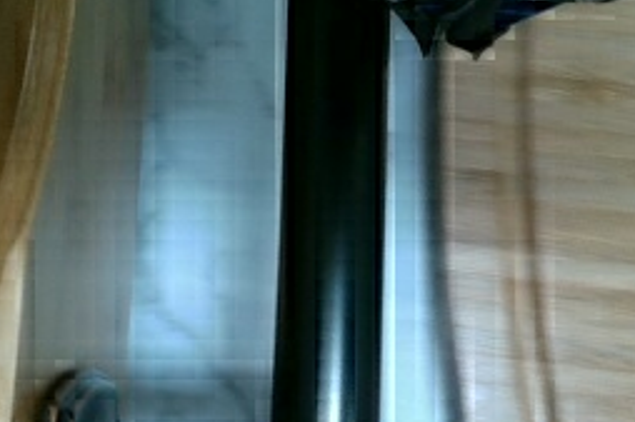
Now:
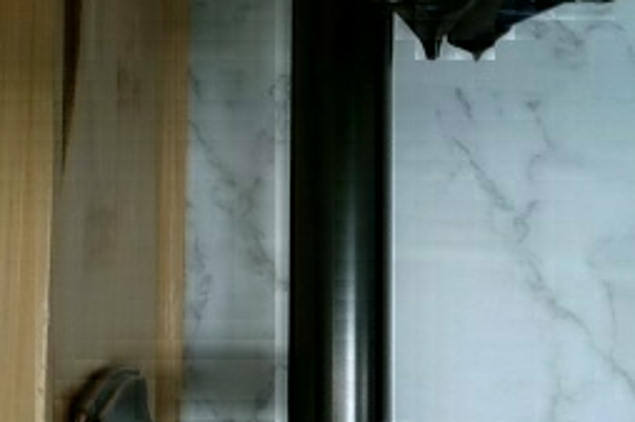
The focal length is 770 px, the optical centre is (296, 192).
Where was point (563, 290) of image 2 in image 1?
[172, 304]
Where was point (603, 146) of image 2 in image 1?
[221, 158]
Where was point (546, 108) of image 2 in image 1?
[167, 119]
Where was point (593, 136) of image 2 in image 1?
[212, 148]
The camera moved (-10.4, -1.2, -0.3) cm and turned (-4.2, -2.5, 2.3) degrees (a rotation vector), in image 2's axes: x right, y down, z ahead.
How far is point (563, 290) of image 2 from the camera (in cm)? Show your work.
In image 1: (172, 304)
Lens distortion: small
With the camera's turn undone = (172, 304) rotated by (4.2, 2.5, -2.3) degrees = (211, 251)
Shift in x = 211 - 563 = -352 px
Pixels from centre = 211 - 296 = -85 px
Depth = (focal length * move right - pixels from centre * move ahead) / shift = (770 * (-10.4) - (-85) * (-0.3)) / (-352) = (-8008 - 25.5) / (-352) = -8033.5 / (-352) = 22.8 cm
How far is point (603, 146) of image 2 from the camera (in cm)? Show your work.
In image 1: (221, 158)
Lens distortion: small
With the camera's turn undone = (221, 158) rotated by (4.2, 2.5, -2.3) degrees = (252, 104)
Shift in x = 252 - 603 = -351 px
Pixels from centre = 252 - 296 = -44 px
Depth = (focal length * move right - pixels from centre * move ahead) / shift = (770 * (-10.4) - (-44) * (-0.3)) / (-351) = (-8008 - 13.2) / (-351) = -8021.2 / (-351) = 22.9 cm
